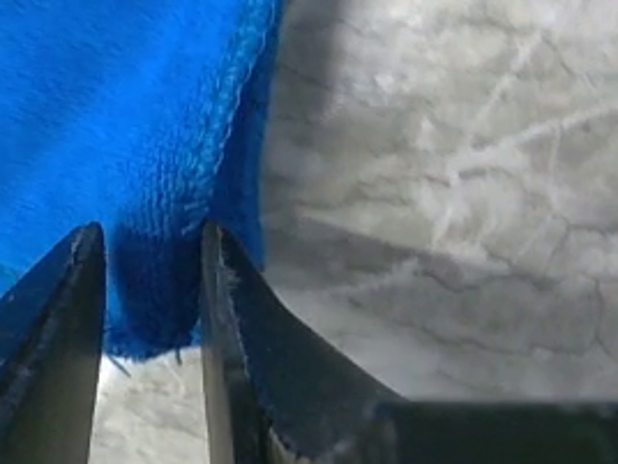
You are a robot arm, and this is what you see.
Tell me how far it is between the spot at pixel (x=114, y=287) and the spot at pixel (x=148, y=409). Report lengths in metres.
0.036 metres

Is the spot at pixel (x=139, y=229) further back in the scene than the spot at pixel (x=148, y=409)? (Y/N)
N

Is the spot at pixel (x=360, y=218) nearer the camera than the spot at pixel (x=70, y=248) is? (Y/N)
N

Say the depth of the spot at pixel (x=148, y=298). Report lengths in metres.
0.159 metres

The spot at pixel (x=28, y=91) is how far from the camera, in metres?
0.164 metres

